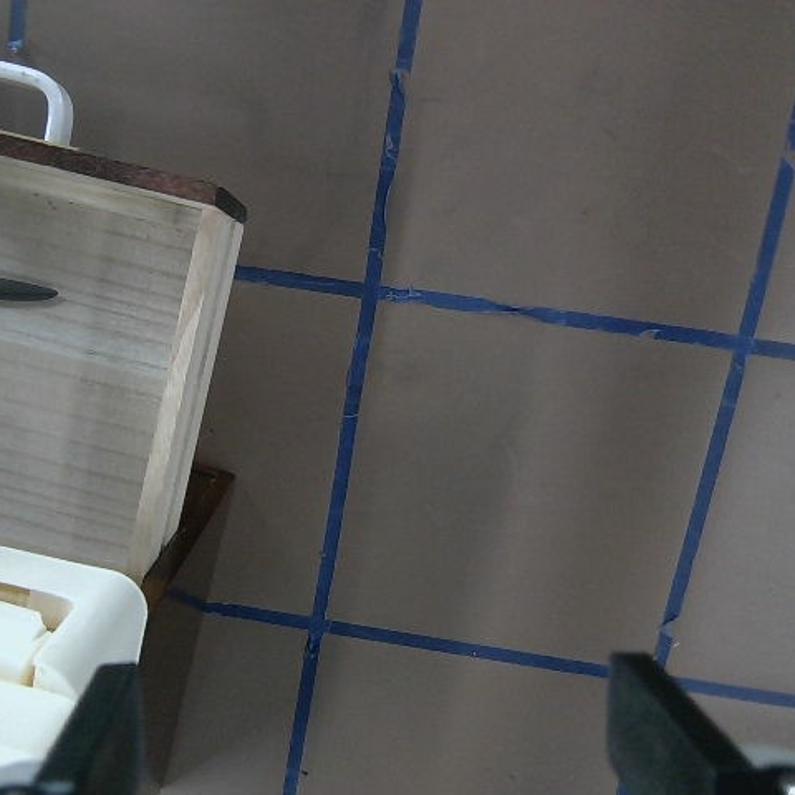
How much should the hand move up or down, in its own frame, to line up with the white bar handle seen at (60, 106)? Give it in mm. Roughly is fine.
up: 172 millimeters
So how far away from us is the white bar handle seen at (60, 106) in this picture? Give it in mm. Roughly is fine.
344 millimeters
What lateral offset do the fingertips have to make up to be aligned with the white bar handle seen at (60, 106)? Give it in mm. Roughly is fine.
left: 126 millimeters
